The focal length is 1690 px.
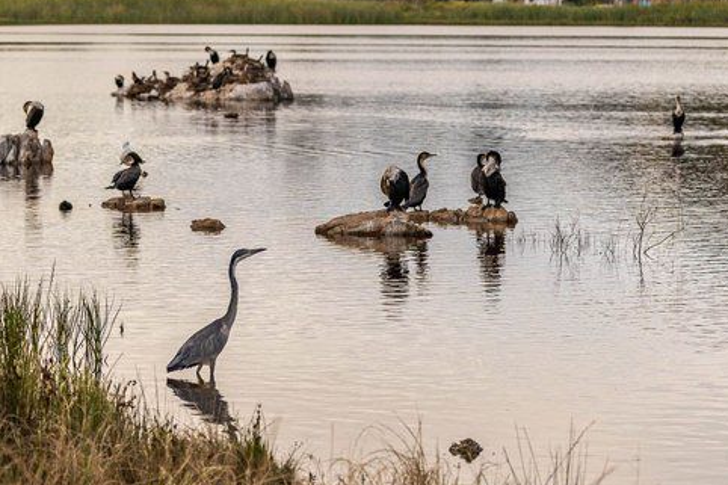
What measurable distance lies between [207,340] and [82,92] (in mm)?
54491

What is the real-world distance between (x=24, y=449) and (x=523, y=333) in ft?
31.6

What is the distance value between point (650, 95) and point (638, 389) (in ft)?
175

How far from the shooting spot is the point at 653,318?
21.9 meters

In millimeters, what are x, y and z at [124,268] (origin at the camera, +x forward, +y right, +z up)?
(25760, -3646, -391)

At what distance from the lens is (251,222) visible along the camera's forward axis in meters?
31.3

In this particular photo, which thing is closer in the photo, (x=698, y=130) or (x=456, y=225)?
(x=456, y=225)

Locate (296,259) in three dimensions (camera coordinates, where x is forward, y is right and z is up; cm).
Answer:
(2677, -106, -26)

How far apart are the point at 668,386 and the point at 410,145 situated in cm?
2994

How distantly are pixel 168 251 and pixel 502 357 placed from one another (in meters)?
9.51

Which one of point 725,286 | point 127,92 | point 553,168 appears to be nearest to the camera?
point 725,286

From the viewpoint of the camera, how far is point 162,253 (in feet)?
90.0

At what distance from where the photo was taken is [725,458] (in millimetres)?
15108

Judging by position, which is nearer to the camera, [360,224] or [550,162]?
[360,224]

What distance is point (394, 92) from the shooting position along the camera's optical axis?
72.0 metres

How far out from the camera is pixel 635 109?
62.5 meters

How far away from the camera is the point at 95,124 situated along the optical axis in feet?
181

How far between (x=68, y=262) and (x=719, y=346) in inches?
433

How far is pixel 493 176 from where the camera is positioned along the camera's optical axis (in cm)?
3129

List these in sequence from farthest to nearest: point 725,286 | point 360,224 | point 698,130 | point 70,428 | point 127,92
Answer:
1. point 127,92
2. point 698,130
3. point 360,224
4. point 725,286
5. point 70,428

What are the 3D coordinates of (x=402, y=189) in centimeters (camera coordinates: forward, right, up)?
(2947, 67, 92)

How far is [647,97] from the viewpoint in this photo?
68814mm

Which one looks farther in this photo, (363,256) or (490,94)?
(490,94)
